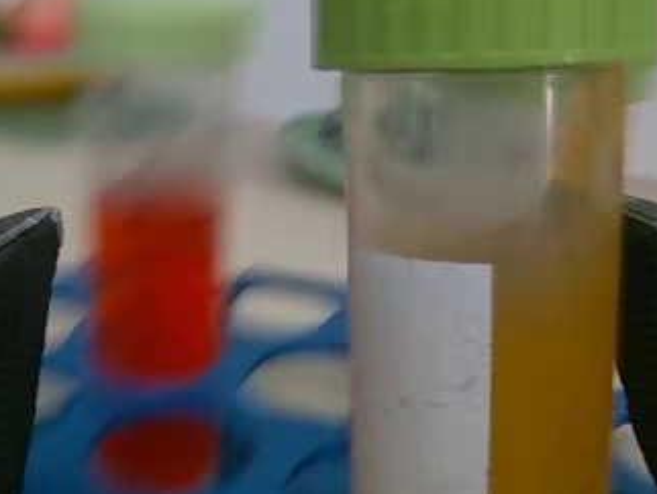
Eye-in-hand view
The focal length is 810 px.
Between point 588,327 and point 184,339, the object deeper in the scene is point 184,339.
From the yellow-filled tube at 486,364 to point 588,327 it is 1.0 cm.
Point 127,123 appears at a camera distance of 14.6 cm.
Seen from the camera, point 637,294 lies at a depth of 8.8 cm.
